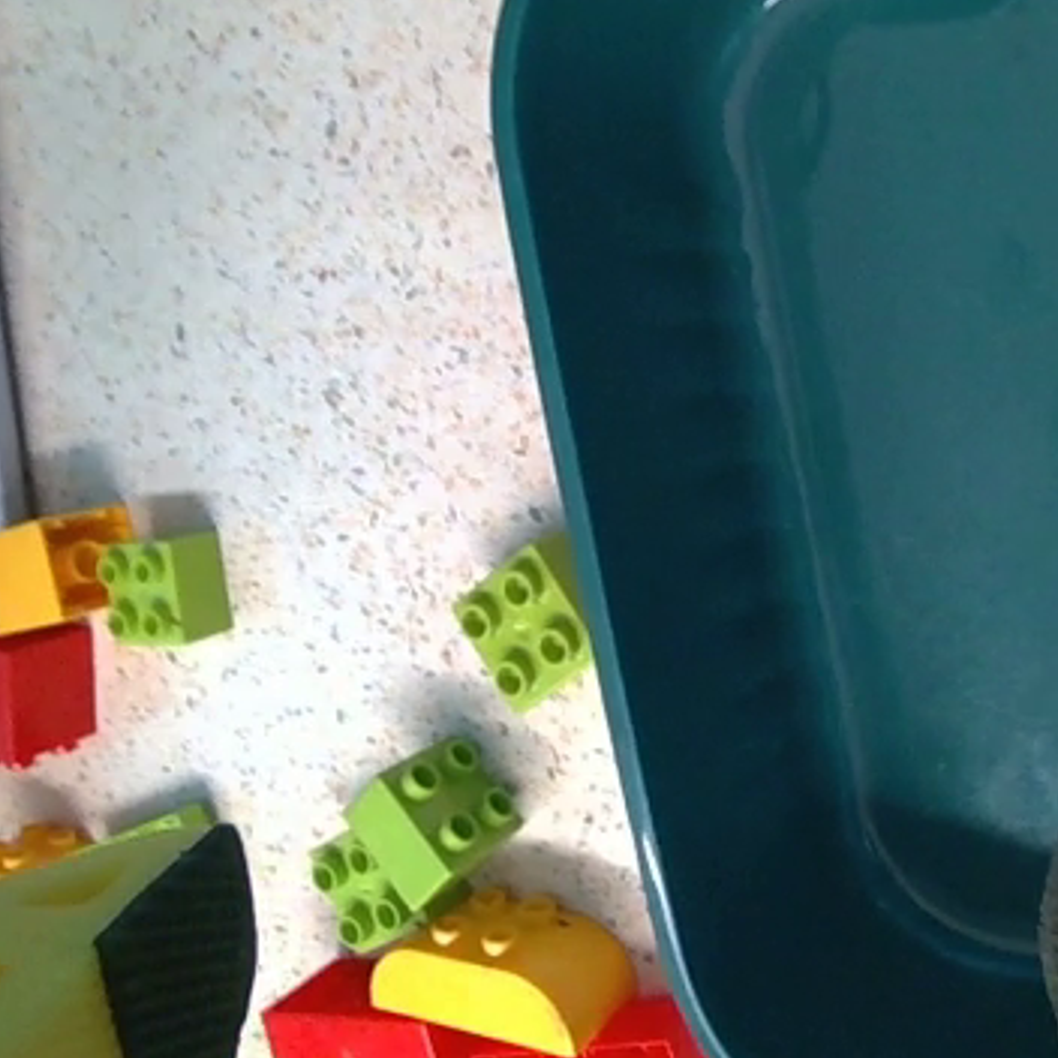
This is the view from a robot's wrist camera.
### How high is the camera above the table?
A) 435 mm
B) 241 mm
B)

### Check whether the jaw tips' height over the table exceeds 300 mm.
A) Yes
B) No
B)

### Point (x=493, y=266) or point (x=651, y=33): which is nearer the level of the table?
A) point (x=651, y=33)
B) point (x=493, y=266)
B)

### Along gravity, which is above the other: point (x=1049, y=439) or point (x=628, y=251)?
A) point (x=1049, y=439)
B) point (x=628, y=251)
B)

